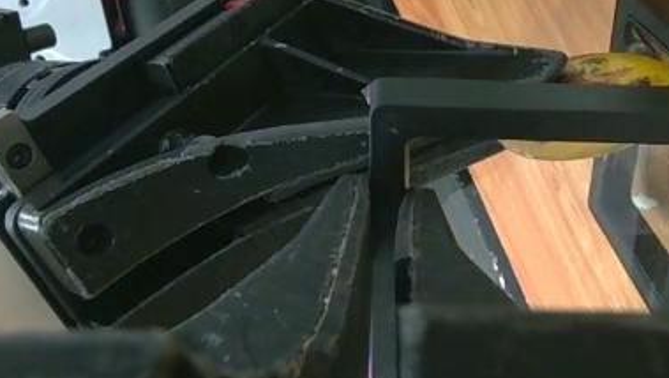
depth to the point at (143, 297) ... 184 mm.
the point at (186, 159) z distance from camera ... 175 mm.
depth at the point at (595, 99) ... 130 mm.
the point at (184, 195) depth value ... 177 mm.
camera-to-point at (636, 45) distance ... 179 mm.
